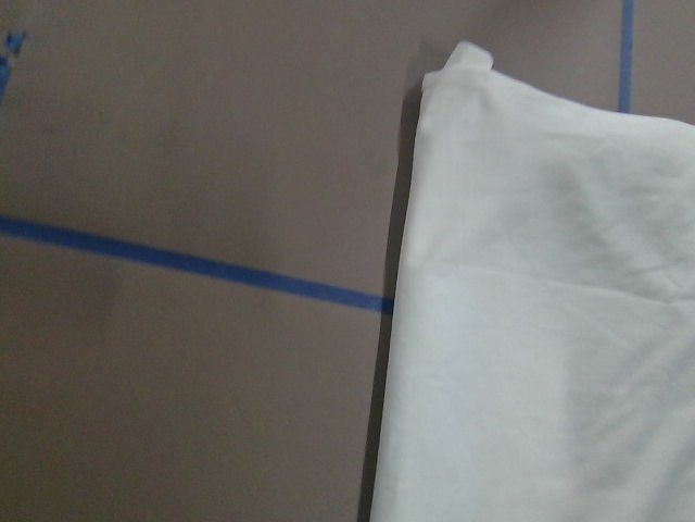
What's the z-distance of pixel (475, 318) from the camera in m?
0.287 m.
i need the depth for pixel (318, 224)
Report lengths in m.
0.270 m.
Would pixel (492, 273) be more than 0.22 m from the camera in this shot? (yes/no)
Yes.
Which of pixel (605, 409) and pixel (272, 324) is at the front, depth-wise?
Pixel (272, 324).
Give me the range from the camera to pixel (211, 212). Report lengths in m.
0.256 m.
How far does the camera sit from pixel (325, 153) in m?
0.273 m.
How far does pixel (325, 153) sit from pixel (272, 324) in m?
0.096 m.
